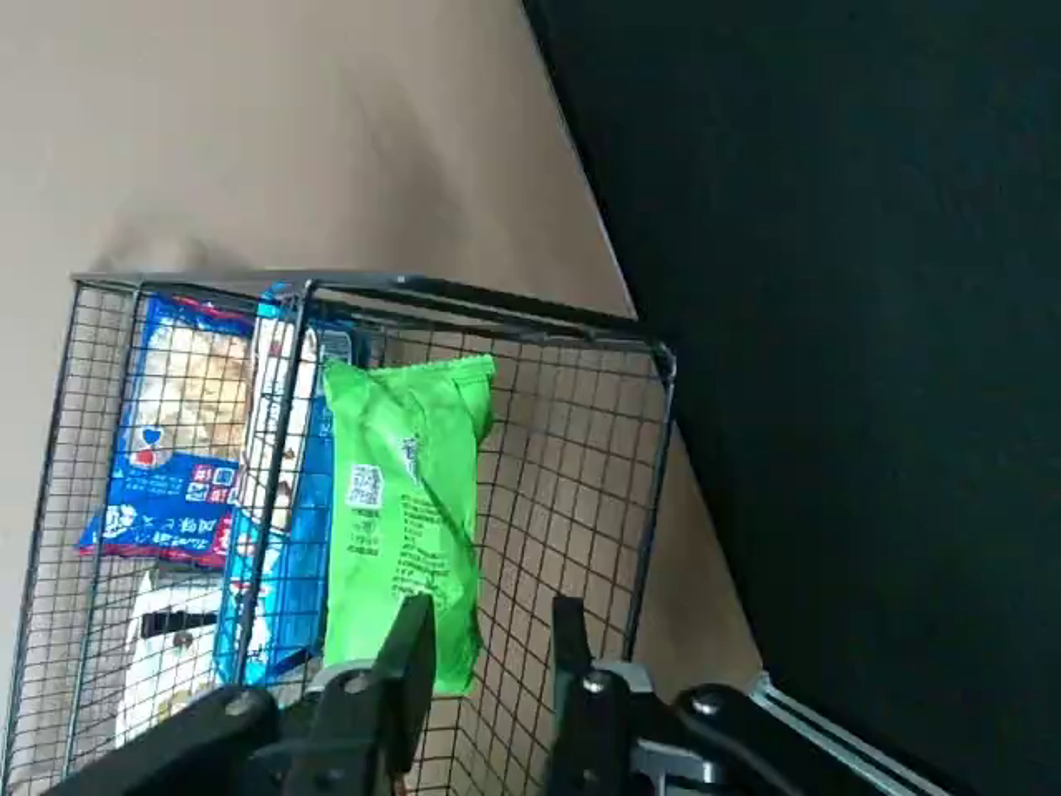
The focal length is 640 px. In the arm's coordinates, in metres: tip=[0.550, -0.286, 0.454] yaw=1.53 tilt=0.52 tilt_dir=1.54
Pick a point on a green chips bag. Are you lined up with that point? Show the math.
Green chips bag: pixel (406, 513)
Spot straight below the gripper: (462, 594)
Gap right in the image ~ -0.011 m
Gap up in the image ~ 0.023 m
Image right, in the arm's axes = (cos(yaw), sin(yaw)) = (cos(1.53), sin(1.53)) = (0.041, 0.999)
Image up, in the arm's axes = (-sin(yaw), cos(yaw)) = (-0.999, 0.041)
Move = gap right * image right + gap up * image up = -0.011 * (0.041, 0.999) + 0.023 * (-0.999, 0.041) = (-0.023, -0.010) m
Goal = tip + move = (0.550, -0.286) + (-0.023, -0.010) = (0.527, -0.296) m
Length of the move = sqrt((-0.023)**2 + (-0.010)**2) = 0.025 m
Lined up (within 0.02 m)? 0.025 >= 0.02, so no
